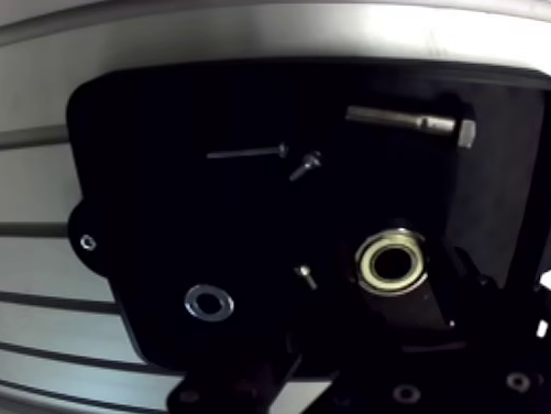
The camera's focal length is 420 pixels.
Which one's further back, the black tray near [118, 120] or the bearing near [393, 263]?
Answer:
The bearing is the farther one.
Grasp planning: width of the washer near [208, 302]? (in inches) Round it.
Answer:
Looks like 1 inch.
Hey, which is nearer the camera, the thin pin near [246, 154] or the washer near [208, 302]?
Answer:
Pretty sure it's the thin pin.
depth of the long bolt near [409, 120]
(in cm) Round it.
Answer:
The camera is 15 centimeters from the long bolt near [409, 120].
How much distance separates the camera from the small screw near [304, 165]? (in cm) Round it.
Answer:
Roughly 16 centimeters.
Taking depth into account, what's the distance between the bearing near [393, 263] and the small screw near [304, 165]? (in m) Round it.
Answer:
Approximately 0.06 meters.
